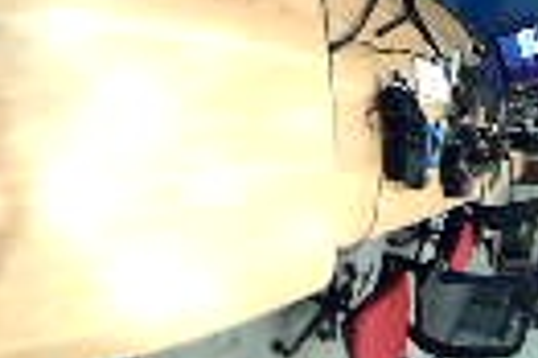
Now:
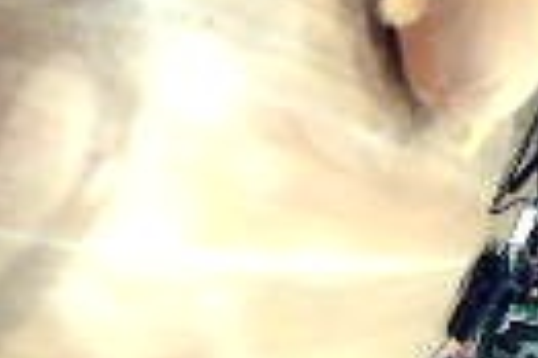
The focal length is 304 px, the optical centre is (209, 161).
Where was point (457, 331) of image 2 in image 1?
[392, 171]
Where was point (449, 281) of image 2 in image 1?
[312, 80]
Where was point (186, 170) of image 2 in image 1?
out of view
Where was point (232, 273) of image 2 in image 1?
[52, 25]
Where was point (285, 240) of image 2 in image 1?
[84, 6]
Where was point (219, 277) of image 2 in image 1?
[44, 28]
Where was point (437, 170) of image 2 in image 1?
out of view
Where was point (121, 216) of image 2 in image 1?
out of view
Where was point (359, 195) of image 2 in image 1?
out of view
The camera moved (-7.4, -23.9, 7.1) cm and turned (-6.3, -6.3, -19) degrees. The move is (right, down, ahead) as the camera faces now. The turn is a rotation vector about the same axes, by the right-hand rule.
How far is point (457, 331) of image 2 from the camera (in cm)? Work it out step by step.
In image 1: (392, 171)
Lens distortion: too large to triangulate
Estimated depth ~ 43.8 cm
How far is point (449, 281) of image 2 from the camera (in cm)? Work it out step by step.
In image 1: (312, 80)
Lens distortion: too large to triangulate
Estimated depth ~ 29.4 cm
